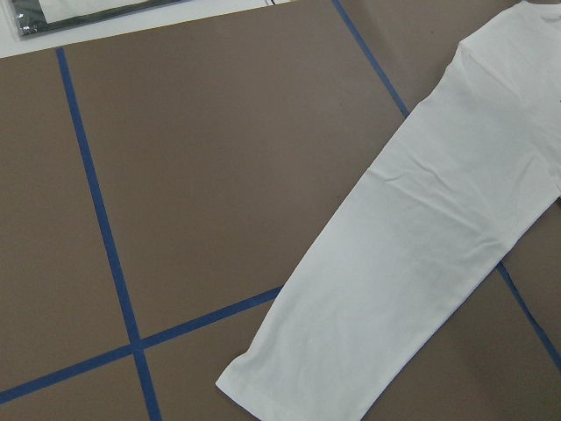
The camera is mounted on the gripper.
point (253, 408) z-depth: 15in
depth at point (101, 318): 16in
camera range to point (483, 331): 17in
line length point (483, 331) to point (152, 284): 14in
point (451, 329) observed depth: 17in
